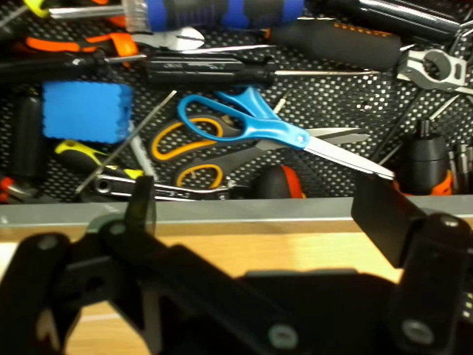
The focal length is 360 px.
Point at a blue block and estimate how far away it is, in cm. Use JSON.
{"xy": [87, 113], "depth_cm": 29.2}
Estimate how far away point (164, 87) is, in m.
0.304
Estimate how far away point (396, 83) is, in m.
0.327
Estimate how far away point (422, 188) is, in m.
0.325
